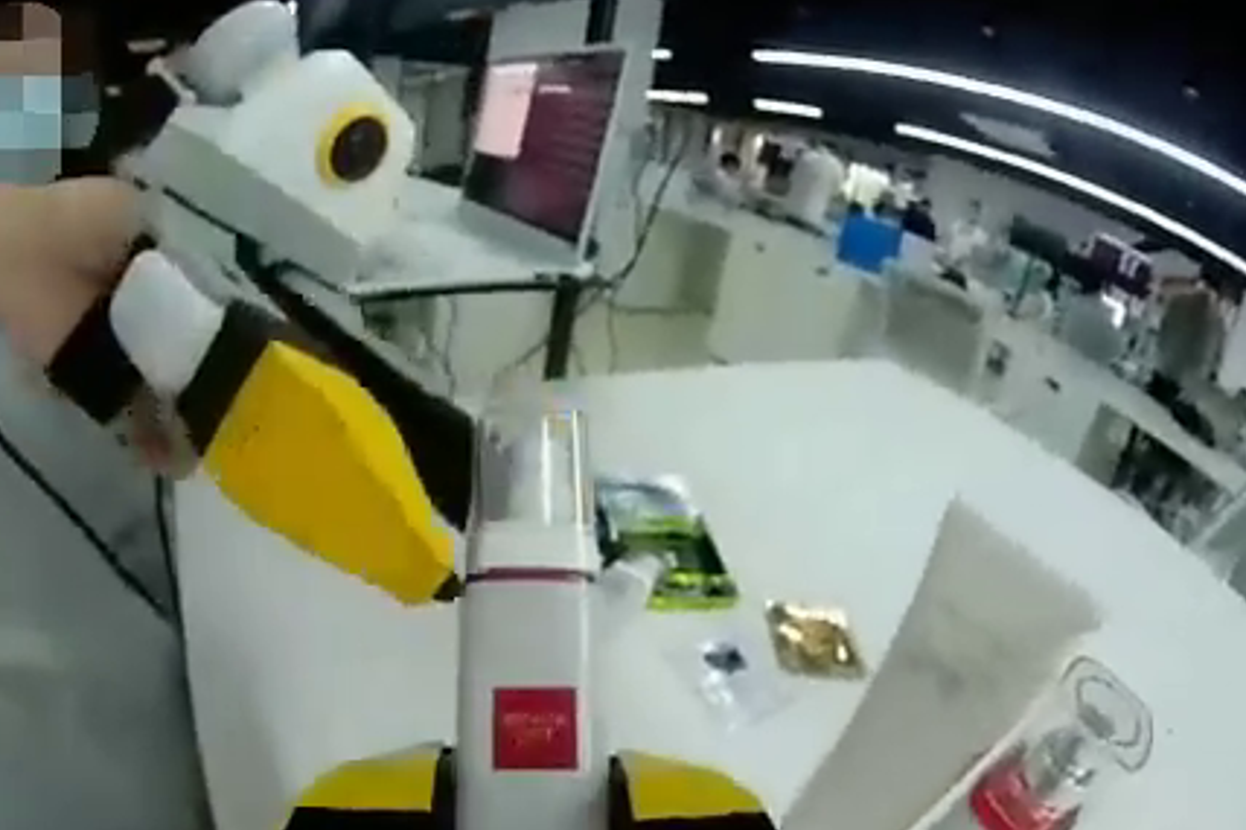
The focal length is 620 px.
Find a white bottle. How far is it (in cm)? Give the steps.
Position in the image: (531, 749)
Edges: (461, 700), (589, 700)
Apparent size = 589 - 461 = 128 px
Real size ≈ 2.3 cm
Distance from the camera = focal length × real size / apparent size = 620 × 2.3 / 128 = 11.1 cm
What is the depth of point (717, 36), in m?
3.875
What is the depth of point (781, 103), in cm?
404.4
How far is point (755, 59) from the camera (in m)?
3.910
